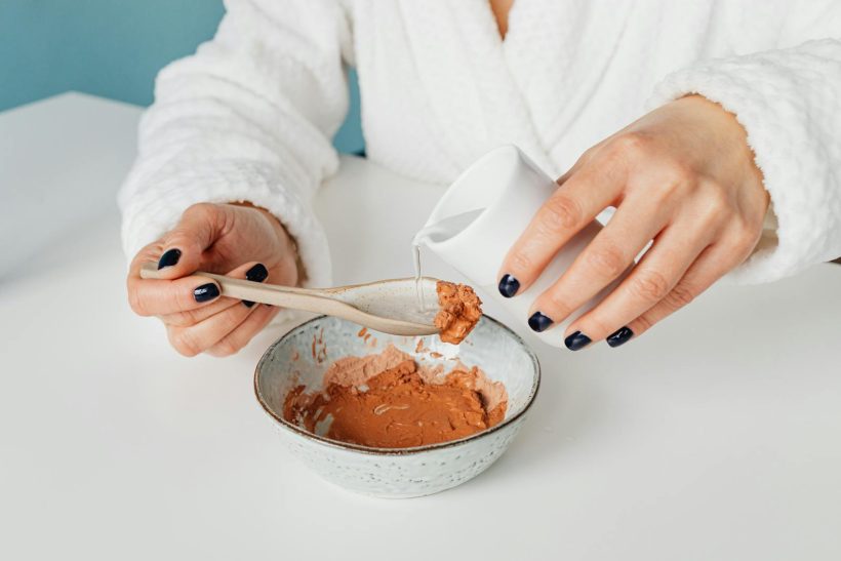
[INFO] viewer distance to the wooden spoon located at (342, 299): 67 cm.
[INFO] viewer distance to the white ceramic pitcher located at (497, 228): 58 cm.
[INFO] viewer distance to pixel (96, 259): 87 cm.
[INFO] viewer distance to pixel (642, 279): 59 cm.
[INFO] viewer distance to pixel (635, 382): 70 cm.
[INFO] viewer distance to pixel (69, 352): 75 cm.
